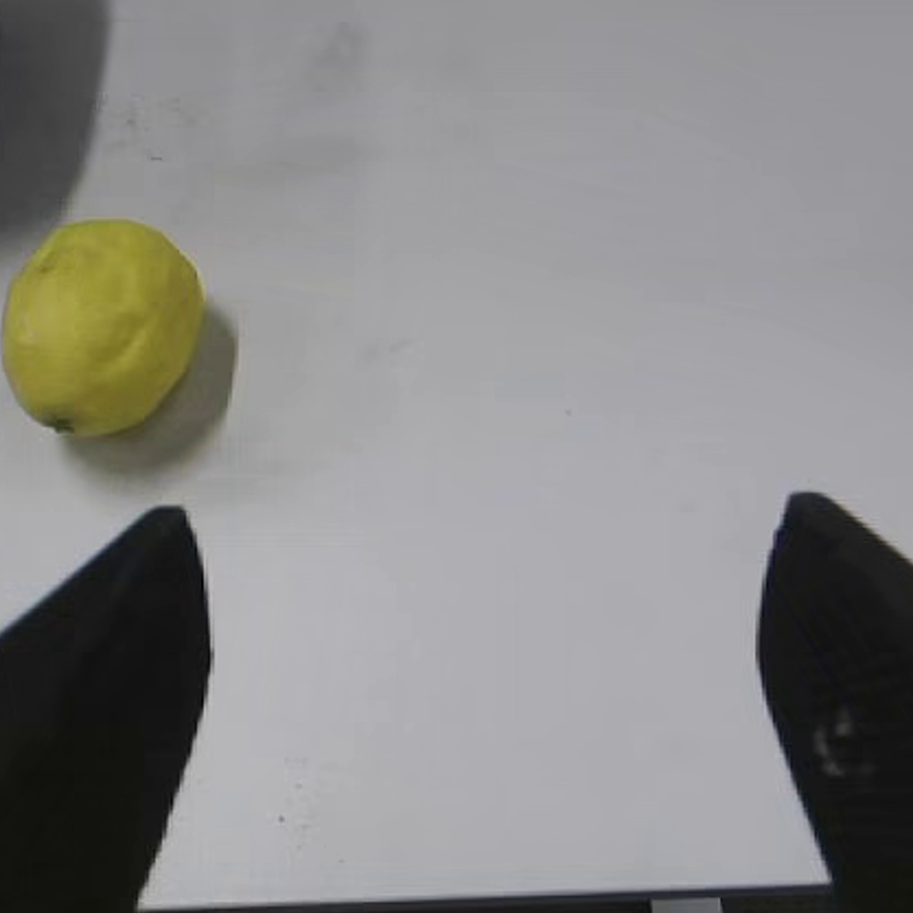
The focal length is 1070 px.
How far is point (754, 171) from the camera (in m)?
0.467
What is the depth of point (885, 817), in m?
0.092
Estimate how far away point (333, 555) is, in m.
0.377
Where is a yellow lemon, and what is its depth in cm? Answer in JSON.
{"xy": [99, 325], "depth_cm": 36.8}
